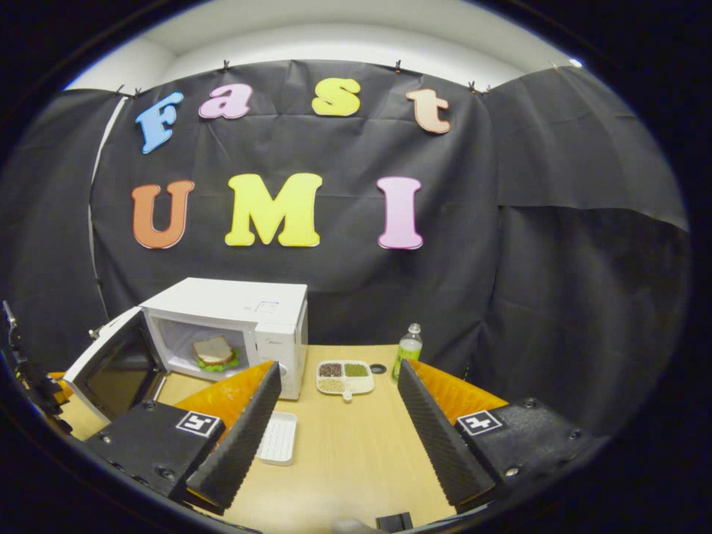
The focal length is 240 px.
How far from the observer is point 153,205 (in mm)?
680

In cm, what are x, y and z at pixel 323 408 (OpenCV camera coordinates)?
(-6.9, 38.8, 47.8)

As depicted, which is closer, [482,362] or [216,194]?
[216,194]

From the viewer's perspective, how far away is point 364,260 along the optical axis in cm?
87.7

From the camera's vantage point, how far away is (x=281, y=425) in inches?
15.60

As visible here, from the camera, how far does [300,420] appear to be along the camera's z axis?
1.398ft

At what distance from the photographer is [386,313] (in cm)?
92.5

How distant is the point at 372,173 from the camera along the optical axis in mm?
835

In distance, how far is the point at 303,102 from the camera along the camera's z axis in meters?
0.730

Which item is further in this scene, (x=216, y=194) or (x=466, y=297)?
(x=466, y=297)

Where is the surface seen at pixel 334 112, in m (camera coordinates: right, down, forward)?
(-0.068, -0.706, 0.764)

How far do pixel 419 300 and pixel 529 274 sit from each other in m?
0.472

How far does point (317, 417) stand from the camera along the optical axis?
0.443 m

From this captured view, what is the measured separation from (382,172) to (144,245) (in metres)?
1.039

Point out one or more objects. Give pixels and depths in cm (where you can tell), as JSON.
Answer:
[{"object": "green bottle", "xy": [407, 348], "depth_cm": 55.9}, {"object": "table", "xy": [358, 460]}, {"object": "white microwave", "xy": [239, 304], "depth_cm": 53.2}, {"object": "white rectangular tray", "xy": [278, 437], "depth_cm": 35.5}, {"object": "sandwich", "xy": [215, 352], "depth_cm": 53.9}]

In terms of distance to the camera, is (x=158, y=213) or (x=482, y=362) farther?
(x=482, y=362)

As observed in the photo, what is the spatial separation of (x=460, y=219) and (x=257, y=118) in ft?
3.052

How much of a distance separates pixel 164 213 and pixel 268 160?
48.9 cm
